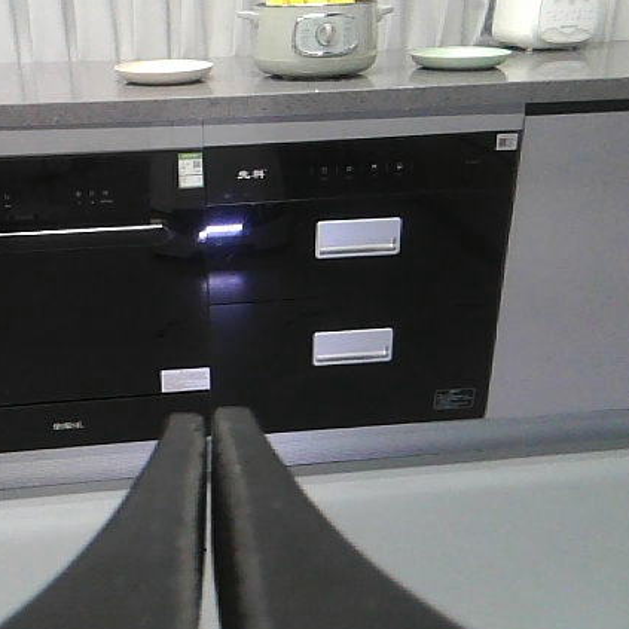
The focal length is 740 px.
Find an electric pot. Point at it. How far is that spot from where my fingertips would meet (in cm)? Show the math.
Where the fingertips would meet: at (208, 461), depth ≈ 12.0 cm
Electric pot: at (304, 39), depth ≈ 135.9 cm
Forward = object depth - fingertip depth = 135.9 - 12.0 = 123.9 cm
Right of the fingertips ≈ 17.8 cm
Down from the fingertips ≈ -46.8 cm
Total distance = √(forward² + right² + down²) = √(123.9² + 17.8² + (-46.8)²) = 133.6 cm
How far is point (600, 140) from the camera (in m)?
1.38
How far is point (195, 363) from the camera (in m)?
1.53
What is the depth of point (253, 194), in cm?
136.5
